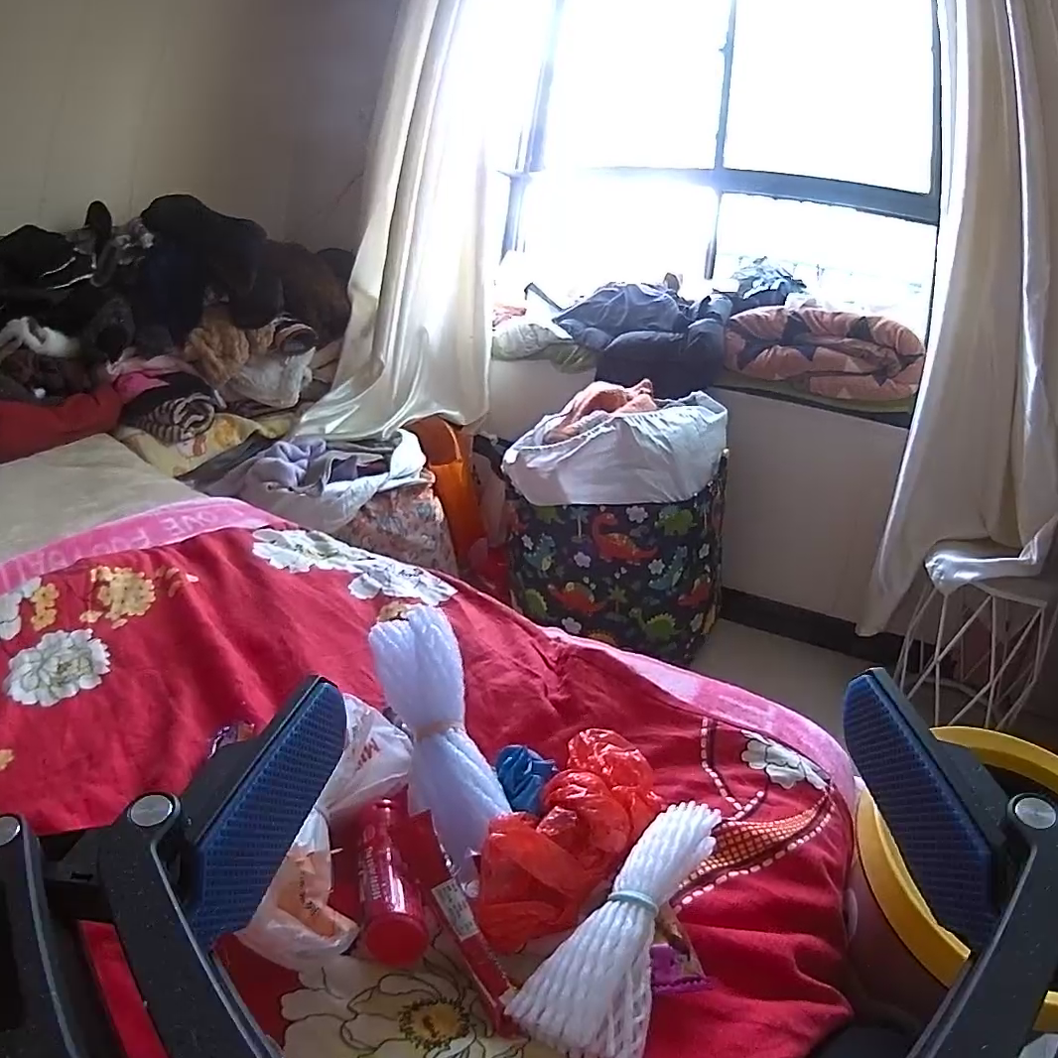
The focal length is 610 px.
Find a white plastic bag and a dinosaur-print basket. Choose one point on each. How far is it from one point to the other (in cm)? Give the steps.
White plastic bag: pixel (634, 458), depth: about 125.2 cm
Dinosaur-print basket: pixel (617, 574), depth: about 132.5 cm
Gap in the image plane: about 24.7 cm
Depth gap = 132.5 - 125.2 = 7.3 cm
Distance = sqrt(gap in the image plane^2 + depth gap^2) = sqrt(24.7^2 + 7.3^2) = 25.8 cm
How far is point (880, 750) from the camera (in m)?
0.092
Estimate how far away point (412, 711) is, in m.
0.303
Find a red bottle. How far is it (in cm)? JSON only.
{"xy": [397, 937], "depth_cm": 19.9}
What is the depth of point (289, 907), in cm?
19.1
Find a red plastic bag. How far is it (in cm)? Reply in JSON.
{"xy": [540, 869], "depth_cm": 23.5}
